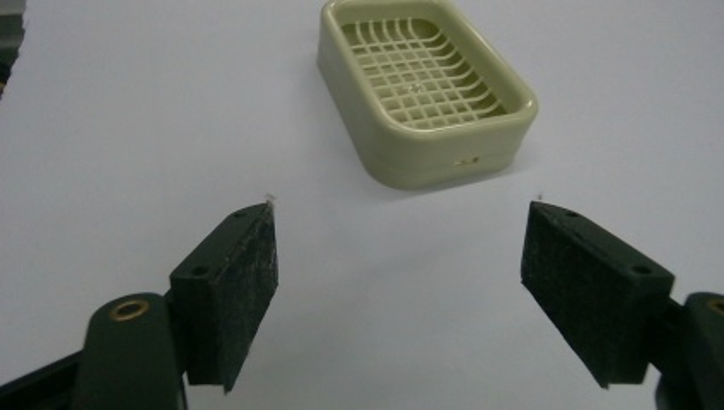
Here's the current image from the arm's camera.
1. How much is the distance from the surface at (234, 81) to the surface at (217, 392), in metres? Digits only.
0.163
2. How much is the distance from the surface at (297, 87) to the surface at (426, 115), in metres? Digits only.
0.078
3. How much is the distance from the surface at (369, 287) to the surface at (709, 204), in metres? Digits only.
0.189
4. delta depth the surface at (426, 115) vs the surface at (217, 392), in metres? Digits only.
0.067
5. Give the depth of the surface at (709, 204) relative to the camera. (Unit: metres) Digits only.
0.194
